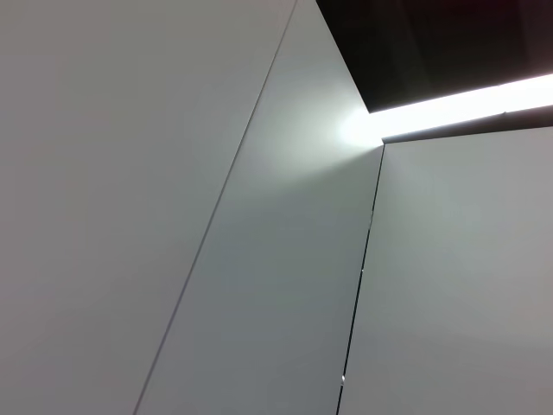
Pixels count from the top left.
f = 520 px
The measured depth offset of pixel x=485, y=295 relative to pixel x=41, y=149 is 42.5 cm.
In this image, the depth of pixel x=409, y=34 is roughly 234.8 cm.
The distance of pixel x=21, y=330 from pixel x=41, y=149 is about 13.7 cm.
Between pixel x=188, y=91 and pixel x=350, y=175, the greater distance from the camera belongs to pixel x=350, y=175.
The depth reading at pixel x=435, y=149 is 109.6 cm.
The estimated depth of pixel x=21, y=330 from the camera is 38.4 cm.
